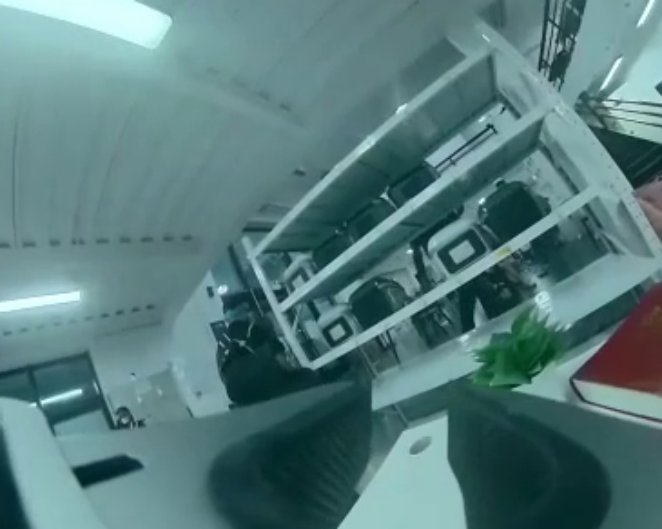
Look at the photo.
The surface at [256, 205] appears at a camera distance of 3083 millimetres.
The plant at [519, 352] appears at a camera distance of 302 millimetres.
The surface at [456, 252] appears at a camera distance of 1235 millimetres.
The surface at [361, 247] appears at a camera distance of 1396 millimetres.
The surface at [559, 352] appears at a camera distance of 272 millimetres.
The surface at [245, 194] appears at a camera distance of 2945 millimetres.
